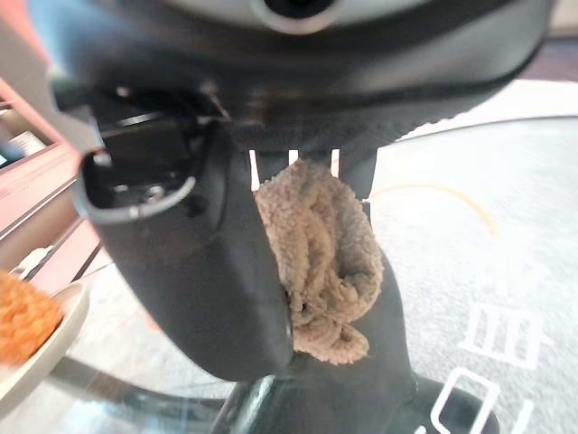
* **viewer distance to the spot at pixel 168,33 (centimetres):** 4.0
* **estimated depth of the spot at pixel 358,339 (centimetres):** 10.7
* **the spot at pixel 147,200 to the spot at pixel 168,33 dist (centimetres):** 2.8
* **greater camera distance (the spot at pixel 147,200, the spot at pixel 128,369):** spot at pixel 128,369
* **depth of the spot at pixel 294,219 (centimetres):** 9.2
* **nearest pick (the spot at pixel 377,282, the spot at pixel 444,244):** spot at pixel 377,282
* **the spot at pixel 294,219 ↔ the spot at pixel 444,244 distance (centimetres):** 13.9
